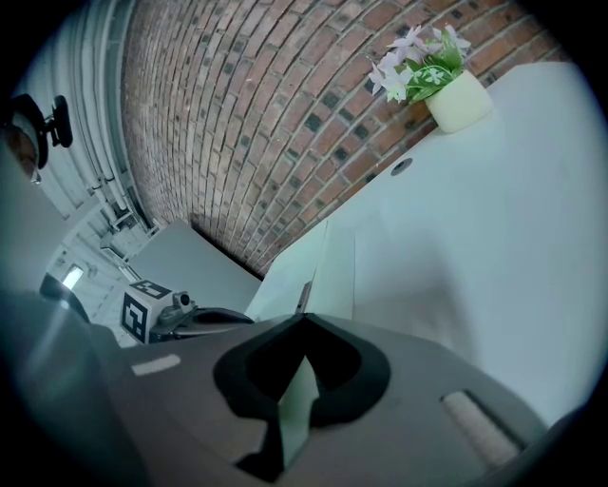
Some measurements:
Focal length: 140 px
Between point (365, 272) and point (341, 126), which is at greater depth?
1: point (365, 272) 2: point (341, 126)
2

Which of these is closer to the viewer: point (370, 192) or point (213, 173)?
1: point (370, 192) 2: point (213, 173)
1

What's the depth to point (226, 249)?
1: 1679 mm 2: 1037 mm 3: 641 mm 4: 2717 mm
2

